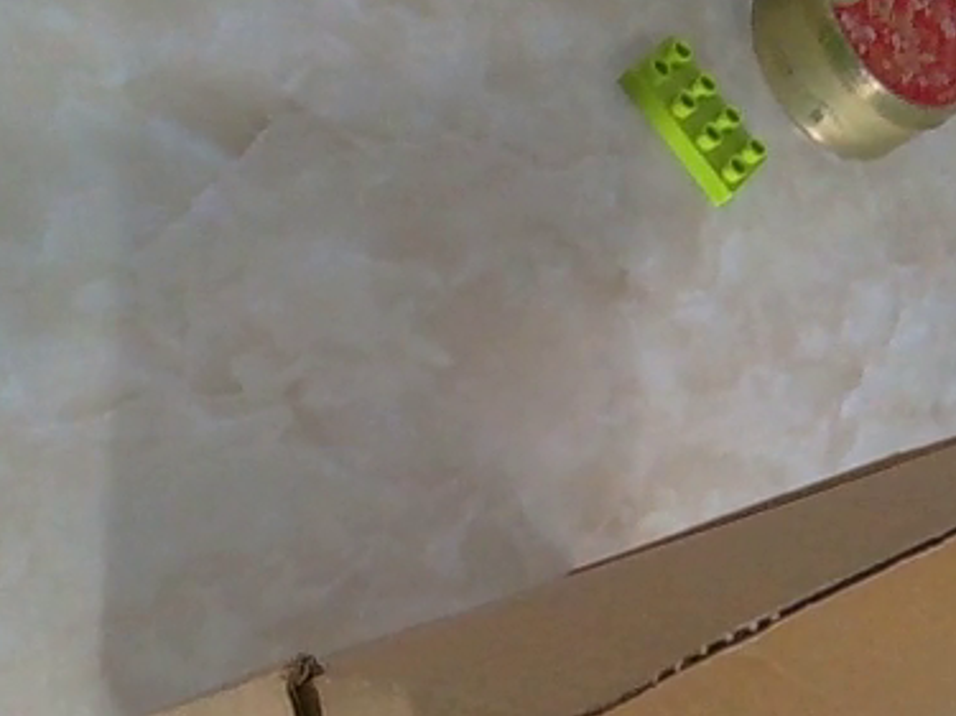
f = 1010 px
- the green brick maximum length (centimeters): 6.2
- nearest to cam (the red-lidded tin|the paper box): paper box
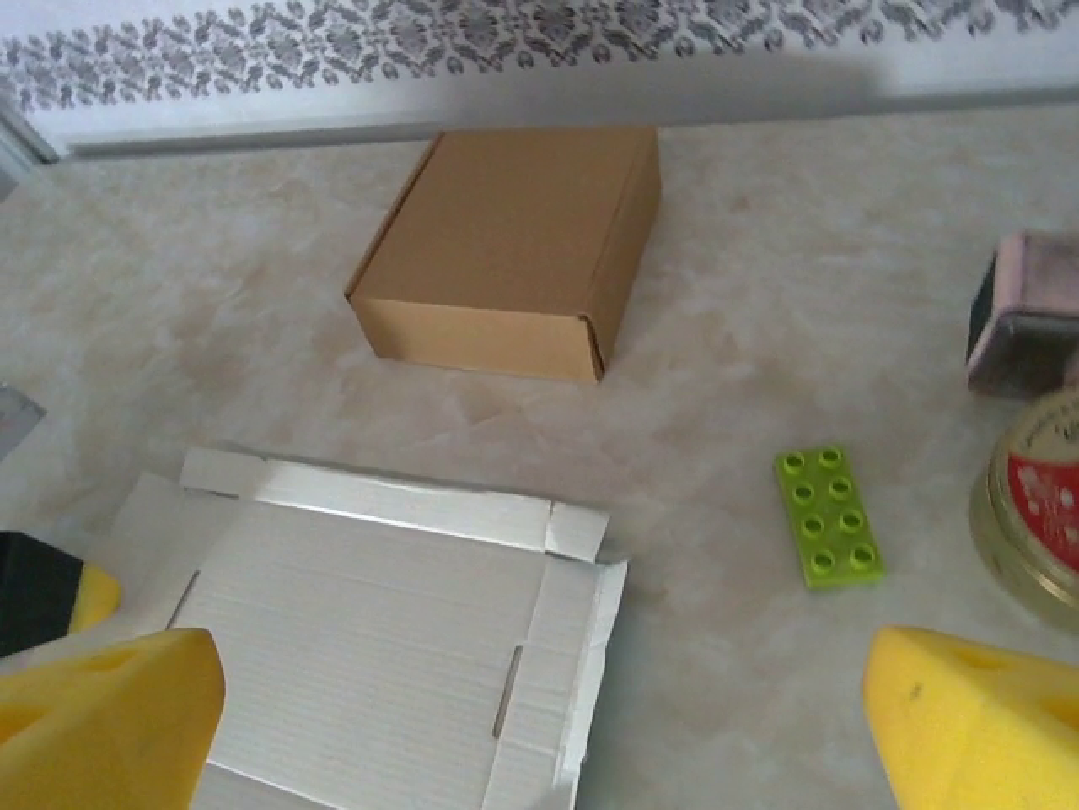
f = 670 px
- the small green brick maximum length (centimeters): 6.3
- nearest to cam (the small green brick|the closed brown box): small green brick
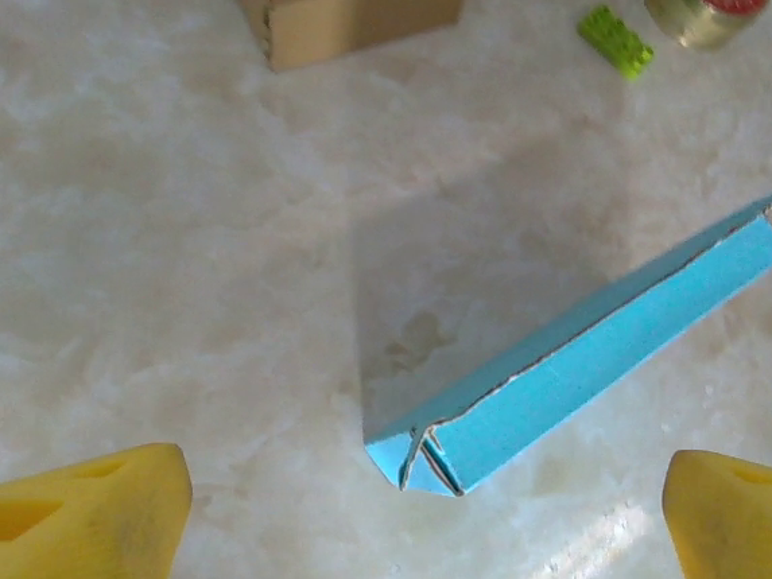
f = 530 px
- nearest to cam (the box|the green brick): box
